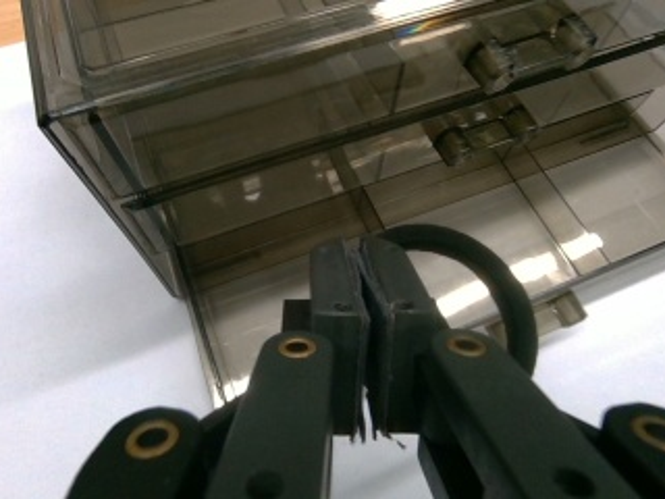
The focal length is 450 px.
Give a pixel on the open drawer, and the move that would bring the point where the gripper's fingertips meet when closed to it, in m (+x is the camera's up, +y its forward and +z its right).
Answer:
[487,206], offset (0.026, 0.089, 0.065)

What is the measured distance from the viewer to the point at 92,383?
0.528ft

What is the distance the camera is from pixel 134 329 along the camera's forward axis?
0.558 ft

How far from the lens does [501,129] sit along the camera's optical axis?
154 millimetres

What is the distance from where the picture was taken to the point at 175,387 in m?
0.162

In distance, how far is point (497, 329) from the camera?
0.591 feet

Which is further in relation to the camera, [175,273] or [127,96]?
[175,273]

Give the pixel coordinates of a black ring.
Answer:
(487, 281)

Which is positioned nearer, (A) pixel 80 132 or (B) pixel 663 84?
(A) pixel 80 132

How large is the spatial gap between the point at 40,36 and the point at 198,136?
4.0 cm

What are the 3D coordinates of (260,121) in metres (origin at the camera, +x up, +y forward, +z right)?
(0.031, 0.110, -0.018)

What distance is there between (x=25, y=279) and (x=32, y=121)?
84 mm

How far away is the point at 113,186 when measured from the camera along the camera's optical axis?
10.8 cm

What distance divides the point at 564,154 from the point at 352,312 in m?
0.182

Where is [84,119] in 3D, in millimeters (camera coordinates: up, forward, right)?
(27, 89, -51)

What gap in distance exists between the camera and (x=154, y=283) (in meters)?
0.178

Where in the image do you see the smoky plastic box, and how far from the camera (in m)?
(385, 136), 0.138 m

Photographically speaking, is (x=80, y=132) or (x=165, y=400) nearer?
(x=80, y=132)

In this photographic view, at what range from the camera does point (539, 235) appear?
0.648 ft

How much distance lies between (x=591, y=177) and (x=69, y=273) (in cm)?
23.2
